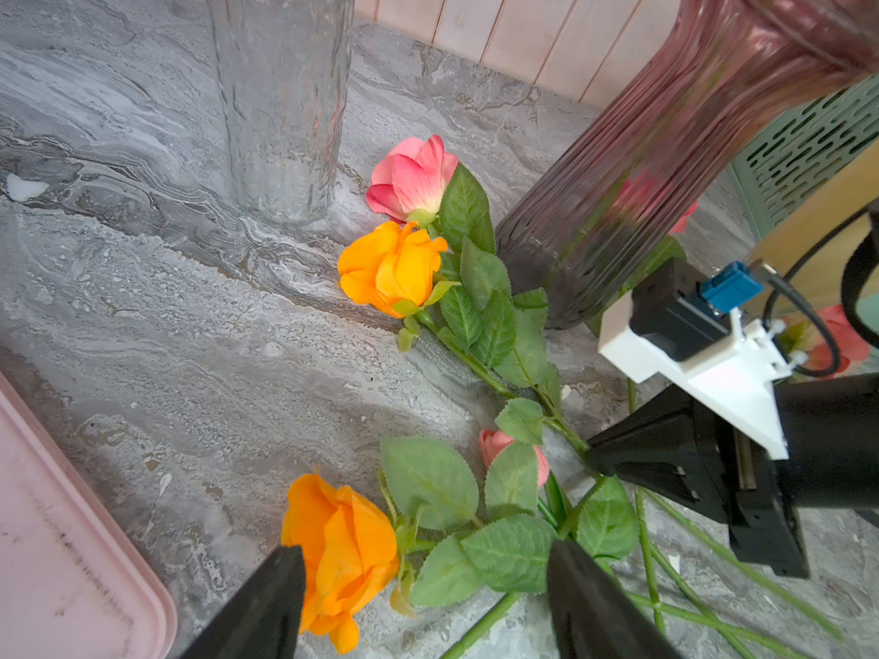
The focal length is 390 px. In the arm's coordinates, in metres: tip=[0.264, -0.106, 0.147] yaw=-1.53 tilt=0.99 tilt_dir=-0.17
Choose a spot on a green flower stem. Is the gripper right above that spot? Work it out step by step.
Green flower stem: at (476, 633)
Going straight down, the gripper lands at: (366, 555)
Error right in the image ≈ 0.068 m
Error up in the image ≈ -0.035 m
Image right, in the arm's axes = (cos(yaw), sin(yaw)) = (cos(-1.53), sin(-1.53)) = (0.041, -0.999)
Image up, in the arm's axes = (-sin(yaw), cos(yaw)) = (0.999, 0.041)
Move = error right · image right + error up · image up = 0.068 · (0.041, -0.999) + (-0.035) · (0.999, 0.041) = (-0.032, -0.069) m
New position = tip + move = (0.264, -0.106) + (-0.032, -0.069) = (0.232, -0.175) m
Distance to move = √((-0.032)² + (-0.069)²) = 0.076 m
Lined up (within 0.02 m)? 0.076 ≥ 0.02, so no
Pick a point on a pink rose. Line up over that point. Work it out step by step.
Pink rose: at (410, 177)
Going straight down, the gripper lands at: (366, 555)
Error right in the image ≈ 0.016 m
Error up in the image ≈ 0.229 m
Image right, in the arm's axes = (cos(yaw), sin(yaw)) = (cos(-1.53), sin(-1.53)) = (0.041, -0.999)
Image up, in the arm's axes = (-sin(yaw), cos(yaw)) = (0.999, 0.041)
Move = error right · image right + error up · image up = 0.016 · (0.041, -0.999) + 0.229 · (0.999, 0.041) = (0.229, -0.007) m
New position = tip + move = (0.264, -0.106) + (0.229, -0.007) = (0.493, -0.113) m
Distance to move = √(0.229² + (-0.007)²) = 0.229 m
Lined up before the move (within 0.02 m)? 0.229 ≥ 0.02, so no
